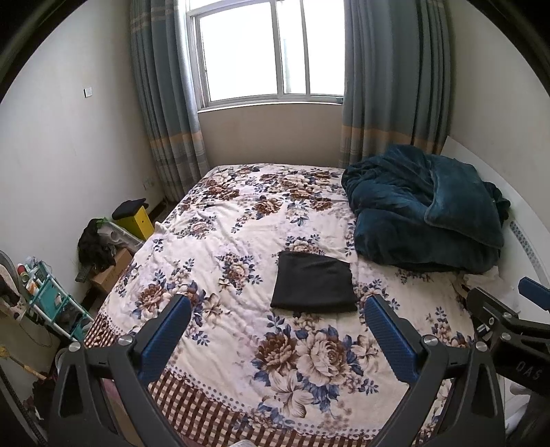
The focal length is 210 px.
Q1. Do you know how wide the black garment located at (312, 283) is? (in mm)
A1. Just about 343 millimeters.

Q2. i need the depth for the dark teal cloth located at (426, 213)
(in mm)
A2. About 800 millimeters.

